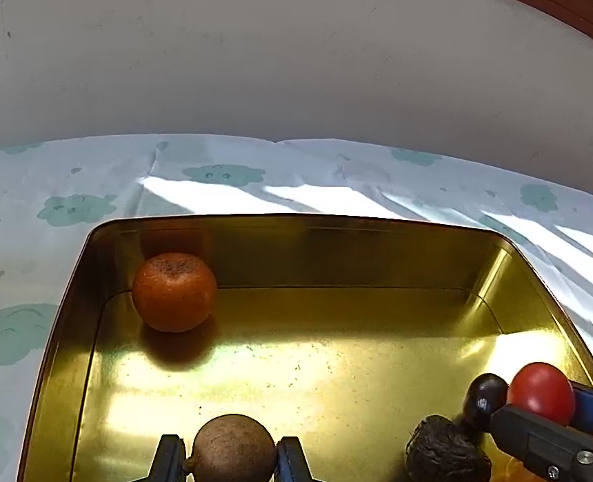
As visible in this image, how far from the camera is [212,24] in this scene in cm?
46.9

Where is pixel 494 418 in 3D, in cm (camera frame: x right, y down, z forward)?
(7.8, 6.2, 14.0)

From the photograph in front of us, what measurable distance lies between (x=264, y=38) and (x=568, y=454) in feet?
1.670

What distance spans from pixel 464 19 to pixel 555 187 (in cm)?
24.0

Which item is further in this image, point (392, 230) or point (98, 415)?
point (392, 230)

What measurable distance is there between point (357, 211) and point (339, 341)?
13.9 cm

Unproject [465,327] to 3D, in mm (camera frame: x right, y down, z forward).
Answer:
(104, 47, 239)

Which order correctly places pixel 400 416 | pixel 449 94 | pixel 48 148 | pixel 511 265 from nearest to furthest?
1. pixel 400 416
2. pixel 511 265
3. pixel 48 148
4. pixel 449 94

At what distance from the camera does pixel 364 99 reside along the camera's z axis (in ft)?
1.766

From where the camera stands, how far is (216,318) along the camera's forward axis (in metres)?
0.217

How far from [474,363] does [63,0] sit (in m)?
0.572

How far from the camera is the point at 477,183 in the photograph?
16.64 inches

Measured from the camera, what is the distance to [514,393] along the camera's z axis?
142 mm

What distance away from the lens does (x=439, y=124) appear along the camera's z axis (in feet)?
1.844

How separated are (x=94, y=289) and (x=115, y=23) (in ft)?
1.369

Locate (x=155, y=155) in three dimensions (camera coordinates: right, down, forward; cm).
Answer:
(-12.6, -8.3, 37.2)

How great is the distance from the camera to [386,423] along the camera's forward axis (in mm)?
179

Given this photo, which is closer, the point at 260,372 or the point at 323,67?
the point at 260,372

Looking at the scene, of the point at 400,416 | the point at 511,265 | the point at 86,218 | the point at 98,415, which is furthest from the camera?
the point at 86,218

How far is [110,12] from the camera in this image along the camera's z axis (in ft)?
1.443

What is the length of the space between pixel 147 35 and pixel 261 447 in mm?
510

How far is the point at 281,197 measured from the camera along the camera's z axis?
0.333 m

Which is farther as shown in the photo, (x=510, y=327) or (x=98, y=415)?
(x=510, y=327)
